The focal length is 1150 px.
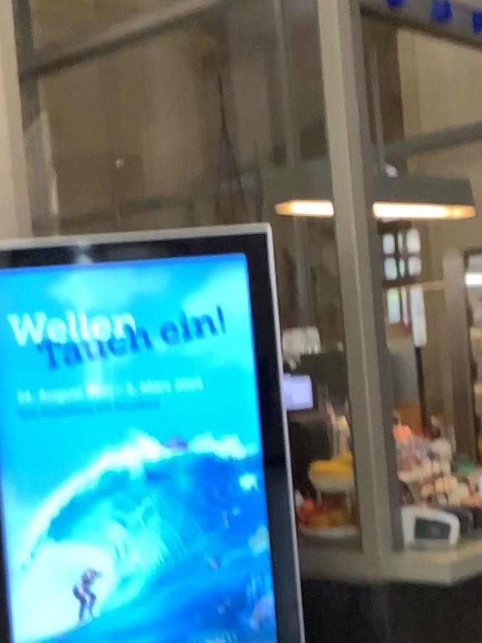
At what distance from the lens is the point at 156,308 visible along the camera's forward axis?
9.06 feet

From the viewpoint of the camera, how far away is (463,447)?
4.08 metres

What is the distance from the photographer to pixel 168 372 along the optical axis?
9.04ft

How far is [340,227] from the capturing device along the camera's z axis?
290 cm

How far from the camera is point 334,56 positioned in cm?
290

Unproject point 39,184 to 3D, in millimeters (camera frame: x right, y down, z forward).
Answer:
(-556, -376, 3261)

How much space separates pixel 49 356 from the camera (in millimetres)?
2763

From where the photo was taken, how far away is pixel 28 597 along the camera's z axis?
8.95ft

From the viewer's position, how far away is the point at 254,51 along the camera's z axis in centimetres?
391

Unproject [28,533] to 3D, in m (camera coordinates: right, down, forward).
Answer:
(-0.50, 0.50, 2.74)

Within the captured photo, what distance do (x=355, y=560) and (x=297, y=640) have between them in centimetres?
27

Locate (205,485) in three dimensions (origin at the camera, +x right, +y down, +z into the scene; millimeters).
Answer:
(-84, 391, 2746)

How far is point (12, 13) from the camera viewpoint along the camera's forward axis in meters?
3.22
